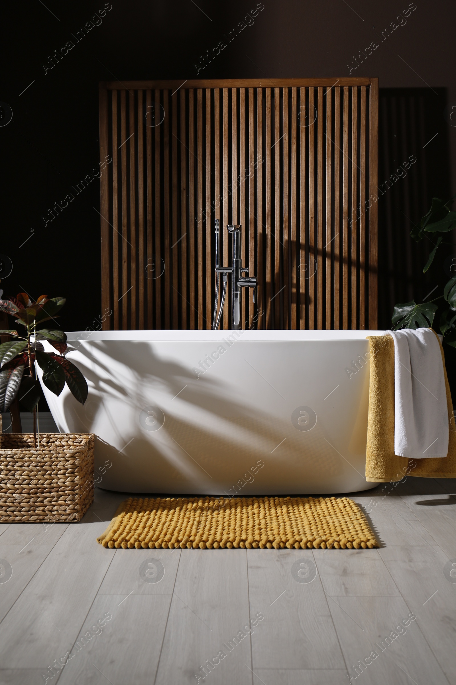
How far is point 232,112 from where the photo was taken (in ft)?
10.1

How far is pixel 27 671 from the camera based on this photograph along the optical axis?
1093mm

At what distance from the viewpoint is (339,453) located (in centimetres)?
205

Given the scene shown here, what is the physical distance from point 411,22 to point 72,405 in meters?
2.89

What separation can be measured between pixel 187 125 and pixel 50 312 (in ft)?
5.63

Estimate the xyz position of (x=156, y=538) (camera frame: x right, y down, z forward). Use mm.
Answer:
(-232, 629, 1724)

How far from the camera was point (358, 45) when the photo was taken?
3.12 metres

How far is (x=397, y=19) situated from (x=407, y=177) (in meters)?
0.92

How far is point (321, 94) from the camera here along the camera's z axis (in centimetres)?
304

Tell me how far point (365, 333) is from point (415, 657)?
5.34 feet

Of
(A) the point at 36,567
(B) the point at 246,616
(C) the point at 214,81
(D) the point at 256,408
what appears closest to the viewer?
(B) the point at 246,616

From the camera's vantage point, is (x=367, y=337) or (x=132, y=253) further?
(x=132, y=253)

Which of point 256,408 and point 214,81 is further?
point 214,81

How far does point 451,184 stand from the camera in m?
3.13

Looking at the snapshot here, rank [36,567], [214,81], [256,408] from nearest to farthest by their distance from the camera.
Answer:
[36,567] → [256,408] → [214,81]

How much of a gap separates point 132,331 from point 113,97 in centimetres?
137

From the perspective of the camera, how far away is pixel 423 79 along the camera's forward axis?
311 centimetres

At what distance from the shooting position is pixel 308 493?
2.12 m

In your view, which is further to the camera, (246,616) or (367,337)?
(367,337)

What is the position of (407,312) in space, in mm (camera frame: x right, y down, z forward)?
(926, -152, 2760)

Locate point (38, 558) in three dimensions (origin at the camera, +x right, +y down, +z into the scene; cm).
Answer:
(-58, 66, 163)

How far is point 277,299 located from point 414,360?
1214mm

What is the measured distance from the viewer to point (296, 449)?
203cm
